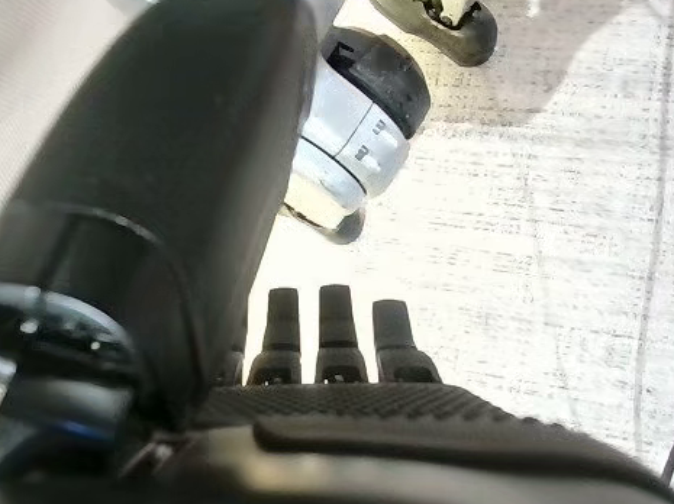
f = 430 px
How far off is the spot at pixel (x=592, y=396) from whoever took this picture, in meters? The spot at pixel (x=592, y=396) sits about 0.593 meters away.
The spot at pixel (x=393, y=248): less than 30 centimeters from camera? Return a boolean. False
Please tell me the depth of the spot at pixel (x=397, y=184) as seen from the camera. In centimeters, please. Roughly 61.3 centimeters from the viewpoint.
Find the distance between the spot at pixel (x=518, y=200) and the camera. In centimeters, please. Close to 60.4 centimeters.
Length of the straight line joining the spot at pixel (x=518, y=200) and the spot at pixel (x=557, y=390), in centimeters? About 24.4 centimeters.
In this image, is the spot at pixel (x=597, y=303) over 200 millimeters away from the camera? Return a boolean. True
